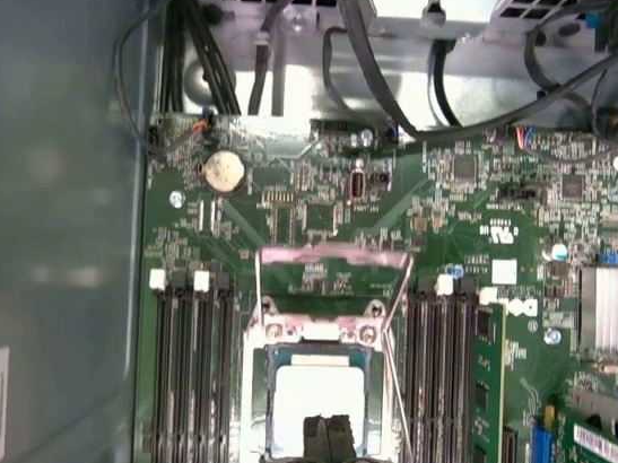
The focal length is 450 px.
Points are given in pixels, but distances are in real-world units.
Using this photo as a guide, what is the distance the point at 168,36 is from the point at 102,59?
0.08 meters

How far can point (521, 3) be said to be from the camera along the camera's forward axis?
0.768ft

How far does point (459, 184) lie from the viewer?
0.23 m

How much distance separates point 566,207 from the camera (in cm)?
23.6

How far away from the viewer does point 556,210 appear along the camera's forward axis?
0.24 m

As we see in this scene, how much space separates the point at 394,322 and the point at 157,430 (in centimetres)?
12.9

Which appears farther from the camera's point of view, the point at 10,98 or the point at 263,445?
the point at 263,445

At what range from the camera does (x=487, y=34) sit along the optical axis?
0.26 m

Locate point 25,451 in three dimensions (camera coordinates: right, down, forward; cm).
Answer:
(-8.4, 6.5, 12.7)

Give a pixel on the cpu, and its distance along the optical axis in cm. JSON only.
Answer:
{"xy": [315, 394], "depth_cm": 21.3}

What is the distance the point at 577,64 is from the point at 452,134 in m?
0.10

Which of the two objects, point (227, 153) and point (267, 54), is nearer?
point (227, 153)

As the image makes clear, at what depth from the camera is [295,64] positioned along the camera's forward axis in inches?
9.76

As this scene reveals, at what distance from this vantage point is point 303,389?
213 mm

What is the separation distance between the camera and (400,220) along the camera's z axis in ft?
0.76

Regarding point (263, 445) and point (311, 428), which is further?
point (263, 445)

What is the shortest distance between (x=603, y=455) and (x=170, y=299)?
0.660 feet

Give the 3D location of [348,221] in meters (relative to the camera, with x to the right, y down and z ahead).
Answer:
(0.020, -0.005, 0.229)
